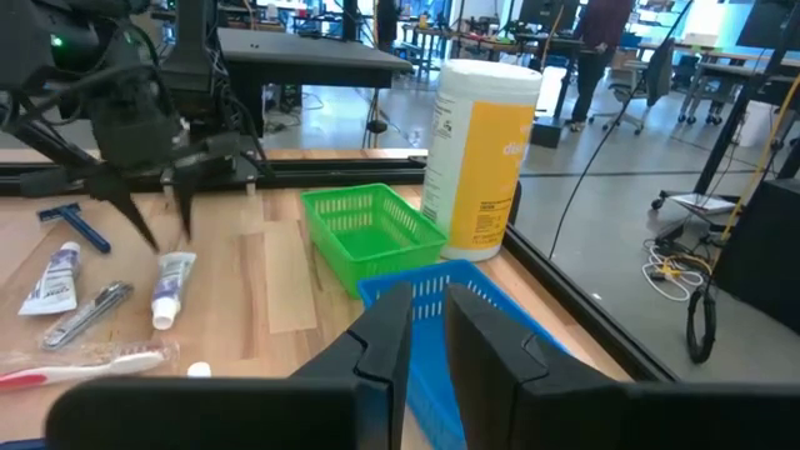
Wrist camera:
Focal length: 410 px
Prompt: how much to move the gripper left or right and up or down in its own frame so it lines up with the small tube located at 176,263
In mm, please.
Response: 229 left / 119 down

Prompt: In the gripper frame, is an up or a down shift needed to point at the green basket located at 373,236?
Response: down

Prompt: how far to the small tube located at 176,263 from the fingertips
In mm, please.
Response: 372

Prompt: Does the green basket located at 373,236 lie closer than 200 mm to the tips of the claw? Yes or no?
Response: No

